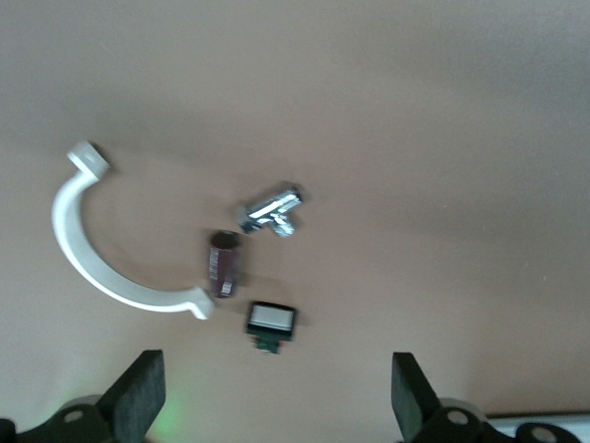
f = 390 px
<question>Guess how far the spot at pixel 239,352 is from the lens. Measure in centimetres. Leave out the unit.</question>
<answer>45.3</answer>
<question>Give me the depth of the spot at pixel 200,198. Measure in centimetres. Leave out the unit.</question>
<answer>35.1</answer>
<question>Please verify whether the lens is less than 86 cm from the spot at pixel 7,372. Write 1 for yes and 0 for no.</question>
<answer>1</answer>
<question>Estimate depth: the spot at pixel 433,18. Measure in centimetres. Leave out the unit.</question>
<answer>25.9</answer>
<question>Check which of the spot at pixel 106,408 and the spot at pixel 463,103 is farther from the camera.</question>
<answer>spot at pixel 463,103</answer>
